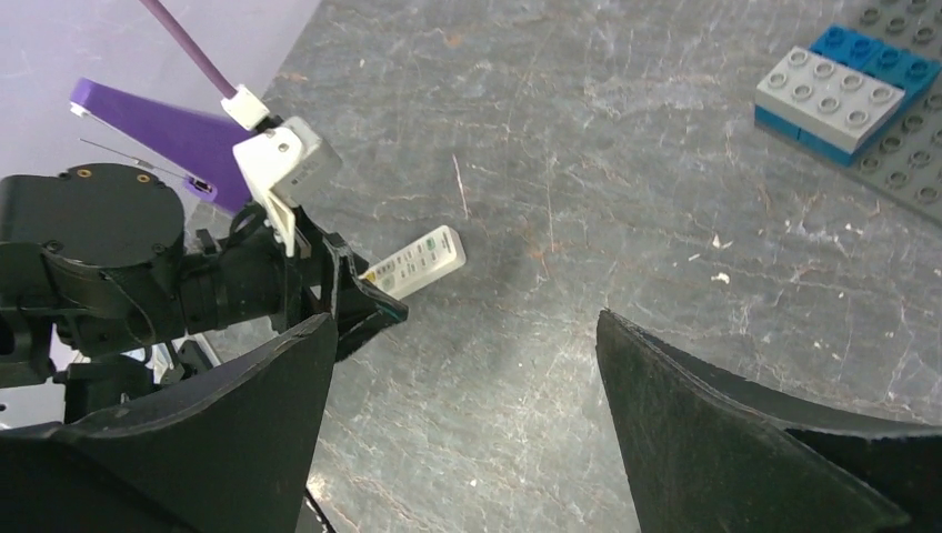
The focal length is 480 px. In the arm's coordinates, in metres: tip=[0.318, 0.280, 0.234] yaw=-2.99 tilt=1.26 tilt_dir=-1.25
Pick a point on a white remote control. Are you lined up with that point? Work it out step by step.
White remote control: at (430, 258)
Going straight down, the gripper lands at: (617, 382)
Error right in the image ≈ -0.143 m
Error up in the image ≈ 0.111 m
Image right, in the arm's axes = (cos(yaw), sin(yaw)) = (cos(-2.99), sin(-2.99)) = (-0.989, -0.151)
Image up, in the arm's axes = (-sin(yaw), cos(yaw)) = (0.151, -0.989)
Move = error right · image right + error up · image up = -0.143 · (-0.989, -0.151) + 0.111 · (0.151, -0.989) = (0.158, -0.088) m
New position = tip + move = (0.318, 0.280) + (0.158, -0.088) = (0.476, 0.192) m
Length of the move = √(0.158² + (-0.088)²) = 0.181 m
Lined up (within 0.02 m)? 0.181 ≥ 0.02, so no
